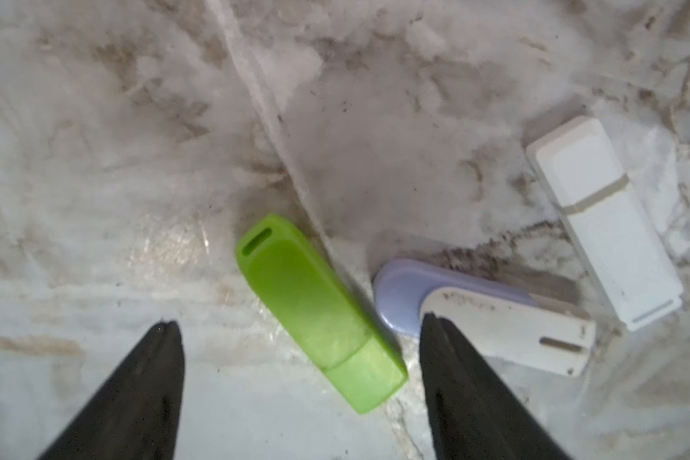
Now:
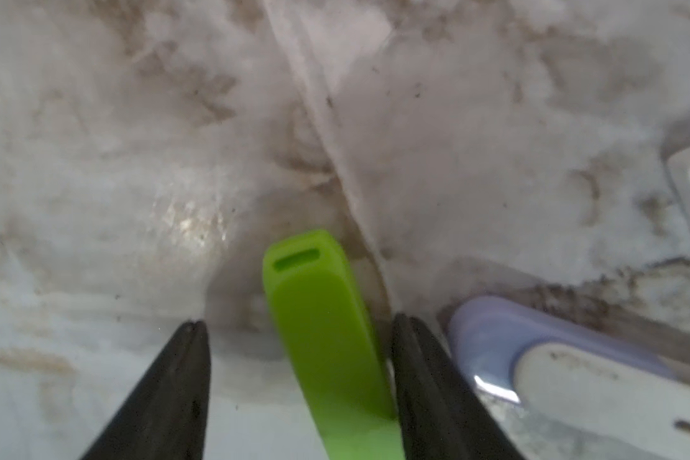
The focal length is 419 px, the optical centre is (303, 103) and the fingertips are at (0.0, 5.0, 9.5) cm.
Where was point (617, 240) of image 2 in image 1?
[498, 211]
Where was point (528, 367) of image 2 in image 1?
[431, 307]
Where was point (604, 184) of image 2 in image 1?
[485, 169]
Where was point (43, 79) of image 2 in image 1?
[56, 112]
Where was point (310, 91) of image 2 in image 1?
[265, 110]
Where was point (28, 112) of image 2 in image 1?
[44, 138]
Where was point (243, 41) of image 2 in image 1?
[213, 75]
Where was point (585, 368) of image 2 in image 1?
[470, 303]
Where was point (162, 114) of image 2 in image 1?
[151, 134]
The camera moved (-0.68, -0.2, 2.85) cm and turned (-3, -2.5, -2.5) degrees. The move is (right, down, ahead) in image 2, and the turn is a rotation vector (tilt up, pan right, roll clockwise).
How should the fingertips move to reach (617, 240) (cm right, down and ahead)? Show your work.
Same point in image 1: (498, 211)
Lens distortion: small
With the camera's turn undone = (498, 211) rotated by (3, 2.5, 2.5) degrees = (514, 199)
Shift in x = 514 - 617 = -103 px
Pixels from centre = 514 - 303 = 211 px
Depth = (focal length * move right - pixels from centre * move ahead) / shift = (419 * (-0.68) - 211 * 2.85) / (-103) = (-284.92 - 601.35) / (-103) = -886.27 / (-103) = 8.6 cm
Right of the camera: about 6.5 cm
Down from the camera: about 2.6 cm
From the fingertips = (right, down, depth) - fingertips = (6.5, 2.6, 8.6) - (0.0, 5.0, 9.5) = (6.5, -2.4, -0.9) cm
Would the fingertips close on that exact spot? no
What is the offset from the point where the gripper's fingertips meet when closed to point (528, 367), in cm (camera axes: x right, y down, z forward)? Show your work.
Same point in image 1: (431, 307)
Lens distortion: small
With the camera's turn undone = (431, 307) rotated by (3, 2.5, 2.5) degrees = (439, 289)
Shift in x = 439 - 528 = -89 px
Pixels from centre = 439 - 303 = 136 px
Depth = (focal length * move right - pixels from centre * move ahead) / shift = (419 * (-0.68) - 136 * 2.85) / (-89) = (-284.92 - 387.6) / (-89) = -672.52 / (-89) = 7.6 cm
Right of the camera: about 4.1 cm
Down from the camera: about 4.5 cm
From the fingertips = (right, down, depth) - fingertips = (4.1, 4.5, 7.6) - (0.0, 5.0, 9.5) = (4.1, -0.5, -1.9) cm
Would the fingertips close on that exact spot? maybe
